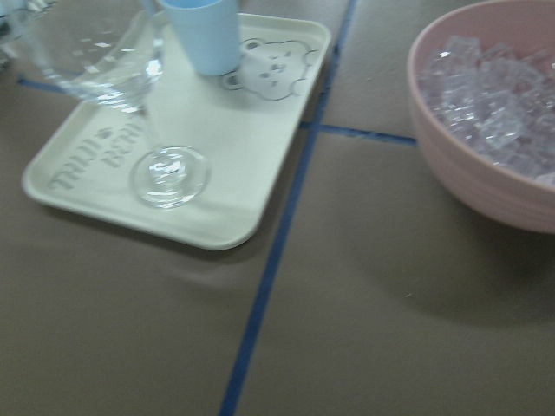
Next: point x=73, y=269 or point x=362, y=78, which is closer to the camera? point x=73, y=269
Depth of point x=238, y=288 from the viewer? roughly 30.0 centimetres
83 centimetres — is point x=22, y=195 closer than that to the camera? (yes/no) yes
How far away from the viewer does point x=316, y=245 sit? roughly 31.5 centimetres
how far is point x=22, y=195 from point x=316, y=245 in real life roughly 27.1 centimetres
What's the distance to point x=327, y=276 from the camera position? roughly 30.0 centimetres
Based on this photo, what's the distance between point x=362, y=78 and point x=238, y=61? roughly 13.4 centimetres
